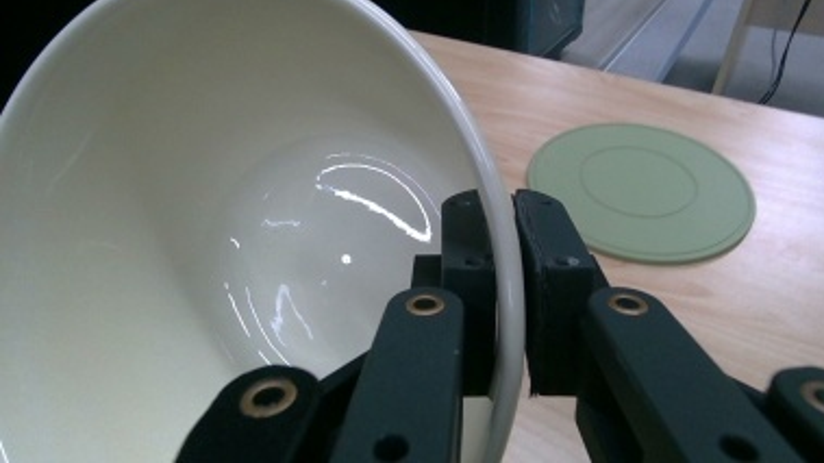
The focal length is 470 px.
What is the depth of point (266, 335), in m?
0.151
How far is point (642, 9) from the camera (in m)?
2.366
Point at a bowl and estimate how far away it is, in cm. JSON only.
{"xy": [242, 142], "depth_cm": 15.0}
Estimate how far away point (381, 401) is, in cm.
5.2
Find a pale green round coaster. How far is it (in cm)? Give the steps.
Pixel: (657, 198)
Endpoints: (529, 165), (753, 221)
Span in the image = √((753 - 529)² + (221 - 165)²) = 231 px
Real span ≈ 15.8 cm
Distance from the camera = focal length × real span / span in the image = 470 × 15.8 / 231 = 32.1 cm
